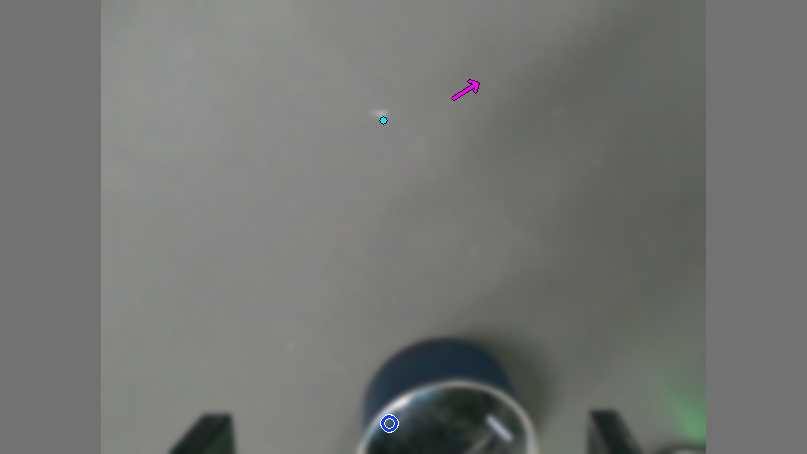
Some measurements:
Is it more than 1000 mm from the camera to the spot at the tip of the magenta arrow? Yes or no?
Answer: No.
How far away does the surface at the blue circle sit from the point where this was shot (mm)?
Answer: It's roughly 557 mm from the lens.
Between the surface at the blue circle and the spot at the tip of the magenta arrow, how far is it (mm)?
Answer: About 319 mm apart.
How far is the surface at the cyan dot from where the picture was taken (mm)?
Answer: Estimated at 545 mm.
